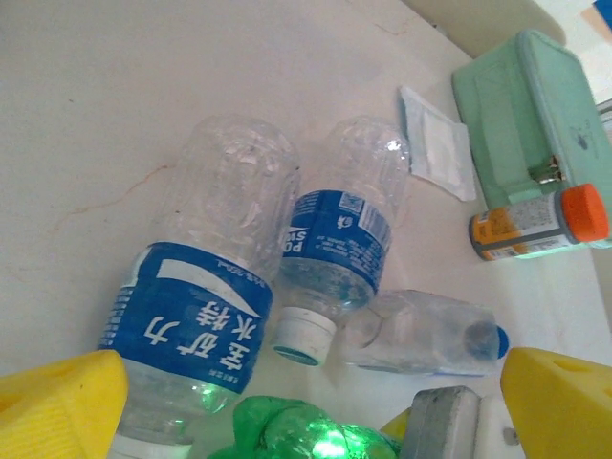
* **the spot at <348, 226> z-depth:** 20 cm
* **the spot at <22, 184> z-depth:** 17 cm
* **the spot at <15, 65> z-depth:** 18 cm
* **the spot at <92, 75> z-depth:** 20 cm
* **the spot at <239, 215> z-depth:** 16 cm
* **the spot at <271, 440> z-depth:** 15 cm
